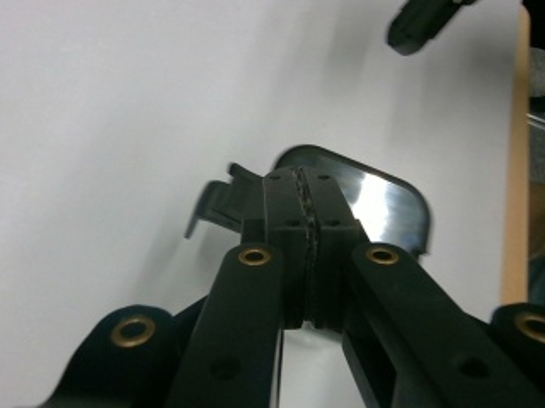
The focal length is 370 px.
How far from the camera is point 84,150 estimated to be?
23.6 cm

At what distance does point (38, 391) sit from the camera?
7.22 inches

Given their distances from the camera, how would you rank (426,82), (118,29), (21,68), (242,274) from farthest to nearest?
1. (426,82)
2. (118,29)
3. (21,68)
4. (242,274)

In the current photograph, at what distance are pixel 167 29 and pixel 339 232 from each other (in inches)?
10.45

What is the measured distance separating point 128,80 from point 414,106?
22.0cm

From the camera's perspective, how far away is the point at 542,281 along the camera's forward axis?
0.323 meters

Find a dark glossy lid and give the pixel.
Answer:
[387,199]

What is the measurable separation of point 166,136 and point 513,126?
0.923ft

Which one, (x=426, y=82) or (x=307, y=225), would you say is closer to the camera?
(x=307, y=225)

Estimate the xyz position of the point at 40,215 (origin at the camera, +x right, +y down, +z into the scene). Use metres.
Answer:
(-0.137, 0.007, 0.216)

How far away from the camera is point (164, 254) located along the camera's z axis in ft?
0.721

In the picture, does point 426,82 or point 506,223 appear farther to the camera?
point 426,82

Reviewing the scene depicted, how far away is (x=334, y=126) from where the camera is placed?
0.277 m

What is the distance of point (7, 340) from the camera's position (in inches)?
7.45

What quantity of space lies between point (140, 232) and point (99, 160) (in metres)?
0.056

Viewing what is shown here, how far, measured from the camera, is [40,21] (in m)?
0.268

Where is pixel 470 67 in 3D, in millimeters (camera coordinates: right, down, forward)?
(176, -122, 327)

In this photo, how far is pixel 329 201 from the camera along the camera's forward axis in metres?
0.094
